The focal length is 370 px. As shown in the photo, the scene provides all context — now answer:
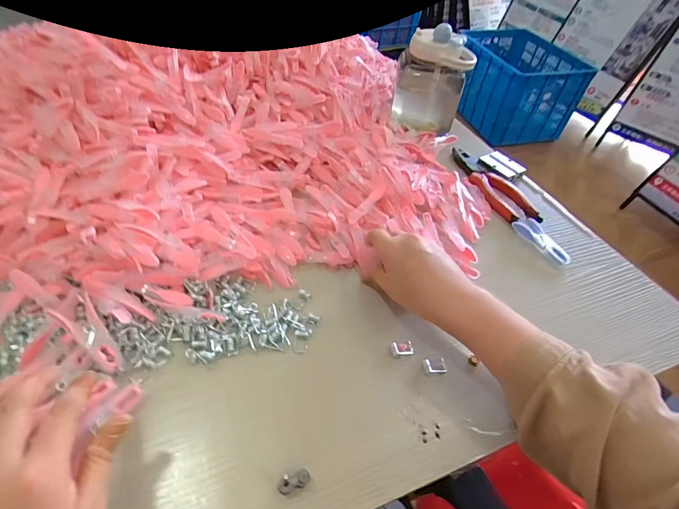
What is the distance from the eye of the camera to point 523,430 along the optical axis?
296mm

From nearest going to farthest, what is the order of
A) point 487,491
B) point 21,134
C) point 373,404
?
point 373,404 < point 487,491 < point 21,134

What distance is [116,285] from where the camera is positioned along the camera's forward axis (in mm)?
358

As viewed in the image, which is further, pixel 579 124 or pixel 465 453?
pixel 579 124

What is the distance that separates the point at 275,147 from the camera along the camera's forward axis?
0.54m

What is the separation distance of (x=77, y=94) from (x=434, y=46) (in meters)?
0.52

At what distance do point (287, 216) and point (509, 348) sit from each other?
28.3 cm

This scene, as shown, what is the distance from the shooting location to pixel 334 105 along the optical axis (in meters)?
0.60

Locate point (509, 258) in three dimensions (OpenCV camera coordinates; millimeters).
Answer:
(223, 5, 481)

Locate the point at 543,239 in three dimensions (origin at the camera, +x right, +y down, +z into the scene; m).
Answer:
(0.262, -0.019, 0.473)

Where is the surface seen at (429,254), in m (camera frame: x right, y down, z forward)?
(0.086, 0.000, 0.351)

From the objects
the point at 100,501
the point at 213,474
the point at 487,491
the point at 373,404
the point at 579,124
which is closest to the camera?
the point at 100,501

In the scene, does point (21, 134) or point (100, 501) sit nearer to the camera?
point (100, 501)

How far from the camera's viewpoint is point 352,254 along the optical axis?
0.44 meters

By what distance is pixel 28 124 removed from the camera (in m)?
0.46

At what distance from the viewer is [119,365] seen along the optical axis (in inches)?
13.05

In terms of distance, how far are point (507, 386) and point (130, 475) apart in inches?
12.07

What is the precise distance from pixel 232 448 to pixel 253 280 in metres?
0.17

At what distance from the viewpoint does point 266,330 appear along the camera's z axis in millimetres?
367

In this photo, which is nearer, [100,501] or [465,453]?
[100,501]

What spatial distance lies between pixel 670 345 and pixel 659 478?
21.2 centimetres

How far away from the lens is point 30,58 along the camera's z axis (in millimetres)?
481

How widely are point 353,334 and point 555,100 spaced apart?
7.908 feet
